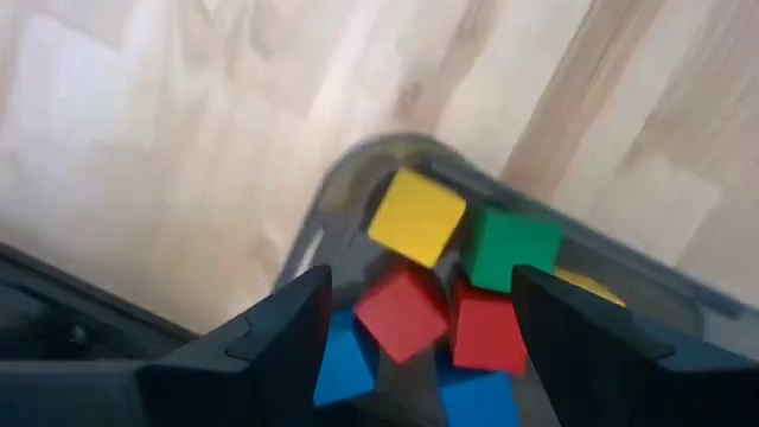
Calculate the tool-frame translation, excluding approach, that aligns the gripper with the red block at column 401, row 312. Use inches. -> left 0.1 inches, down 1.5 inches
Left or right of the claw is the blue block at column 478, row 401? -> right
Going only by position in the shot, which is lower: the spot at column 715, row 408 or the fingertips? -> the spot at column 715, row 408
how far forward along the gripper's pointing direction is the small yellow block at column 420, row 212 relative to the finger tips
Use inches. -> 1.8 inches
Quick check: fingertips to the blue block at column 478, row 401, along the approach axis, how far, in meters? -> 0.030 meters
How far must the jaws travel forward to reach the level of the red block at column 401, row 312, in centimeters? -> 4.2 centimeters
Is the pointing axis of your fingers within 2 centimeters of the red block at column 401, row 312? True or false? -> false
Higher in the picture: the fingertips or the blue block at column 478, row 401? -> the fingertips
